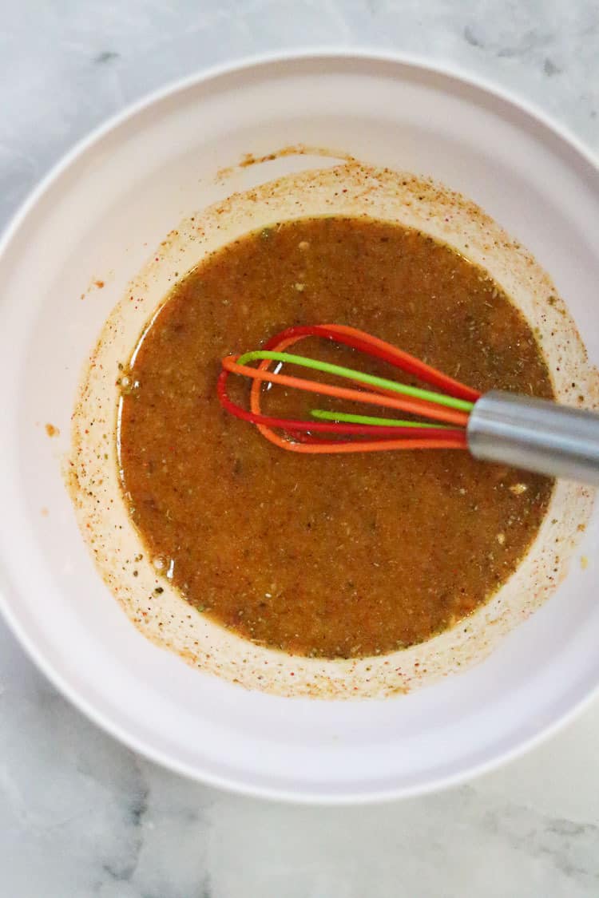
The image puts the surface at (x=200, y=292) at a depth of 17.4 in.
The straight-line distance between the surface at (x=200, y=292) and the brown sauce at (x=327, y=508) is 3.5 in.
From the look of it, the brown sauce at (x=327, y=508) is 17.2 in from the camera.
